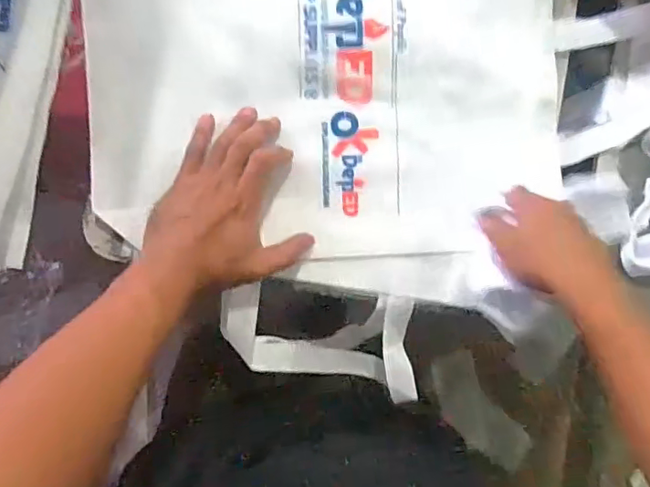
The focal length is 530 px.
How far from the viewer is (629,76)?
49.7cm

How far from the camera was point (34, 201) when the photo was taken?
17.63 inches

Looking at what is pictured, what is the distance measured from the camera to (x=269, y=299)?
0.467 m

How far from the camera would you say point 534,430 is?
1.443 ft

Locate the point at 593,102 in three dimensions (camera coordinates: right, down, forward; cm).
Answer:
(26.8, -14.0, 50.6)

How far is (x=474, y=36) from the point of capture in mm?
468

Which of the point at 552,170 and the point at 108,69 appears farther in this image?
the point at 552,170

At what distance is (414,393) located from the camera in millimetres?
490

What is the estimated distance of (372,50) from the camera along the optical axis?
1.515 ft

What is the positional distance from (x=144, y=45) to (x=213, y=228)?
0.169 metres

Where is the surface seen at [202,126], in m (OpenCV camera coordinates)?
(-0.104, -0.100, 0.449)

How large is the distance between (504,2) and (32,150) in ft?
1.414

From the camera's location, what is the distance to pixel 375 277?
1.582ft

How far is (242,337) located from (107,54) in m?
0.265

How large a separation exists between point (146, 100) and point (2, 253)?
16.7cm

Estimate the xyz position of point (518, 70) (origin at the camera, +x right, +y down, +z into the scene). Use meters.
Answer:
(0.181, -0.162, 0.477)

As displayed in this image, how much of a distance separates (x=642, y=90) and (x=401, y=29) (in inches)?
9.58

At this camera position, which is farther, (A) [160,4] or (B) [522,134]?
(B) [522,134]

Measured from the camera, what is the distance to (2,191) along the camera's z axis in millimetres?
431

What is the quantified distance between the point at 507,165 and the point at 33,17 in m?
0.425
